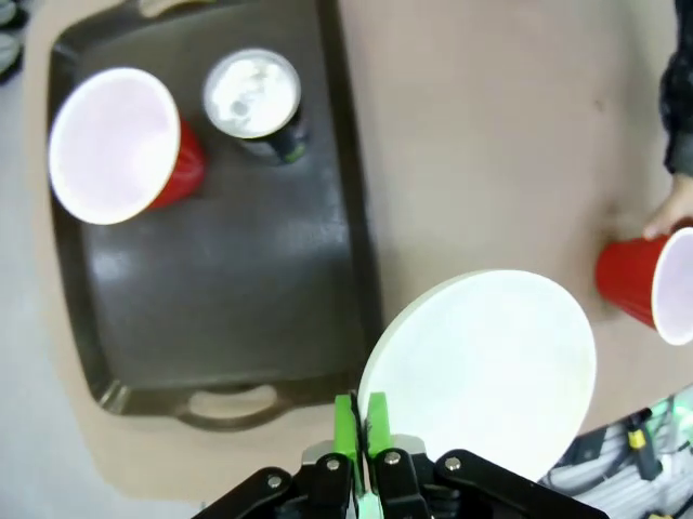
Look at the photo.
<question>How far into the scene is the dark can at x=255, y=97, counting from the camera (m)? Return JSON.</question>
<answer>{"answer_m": 0.207}</answer>
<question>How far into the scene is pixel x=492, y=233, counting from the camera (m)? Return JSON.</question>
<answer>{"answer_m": 0.328}</answer>
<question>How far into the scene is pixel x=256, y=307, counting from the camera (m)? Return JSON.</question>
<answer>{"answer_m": 0.329}</answer>
